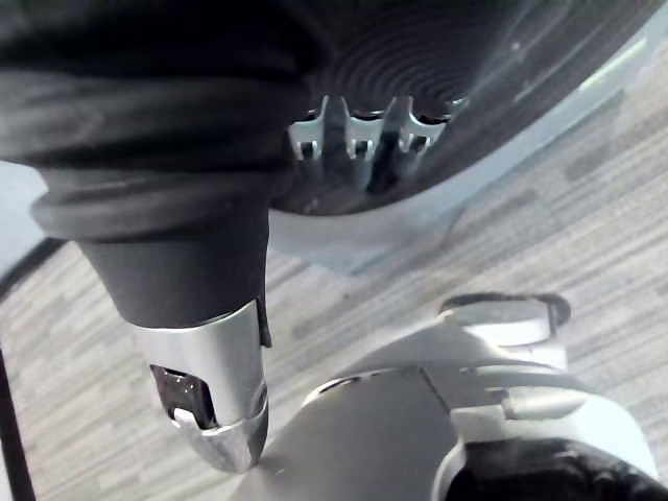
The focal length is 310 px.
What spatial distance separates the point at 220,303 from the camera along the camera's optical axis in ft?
0.212

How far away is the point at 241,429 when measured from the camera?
0.291 ft

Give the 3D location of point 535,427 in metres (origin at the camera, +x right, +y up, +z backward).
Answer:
(0.058, -0.045, -0.086)

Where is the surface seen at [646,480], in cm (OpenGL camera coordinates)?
(10.2, -6.9, -9.6)

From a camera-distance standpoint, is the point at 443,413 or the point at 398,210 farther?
the point at 398,210

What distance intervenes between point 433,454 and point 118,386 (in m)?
0.953

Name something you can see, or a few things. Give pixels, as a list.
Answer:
- dark door glass (470, 64)

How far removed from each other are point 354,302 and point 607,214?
1.338 ft

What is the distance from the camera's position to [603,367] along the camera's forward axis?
1.430ft

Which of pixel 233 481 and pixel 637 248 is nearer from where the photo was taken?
pixel 637 248

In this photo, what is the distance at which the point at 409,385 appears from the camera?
108 millimetres

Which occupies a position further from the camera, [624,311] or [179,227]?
[624,311]

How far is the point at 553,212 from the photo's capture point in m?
0.488

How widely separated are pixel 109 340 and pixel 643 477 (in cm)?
101.7

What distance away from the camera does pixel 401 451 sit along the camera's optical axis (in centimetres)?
8.2

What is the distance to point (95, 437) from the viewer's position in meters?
0.814

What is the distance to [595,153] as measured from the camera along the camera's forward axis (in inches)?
18.61

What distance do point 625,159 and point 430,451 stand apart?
593 millimetres
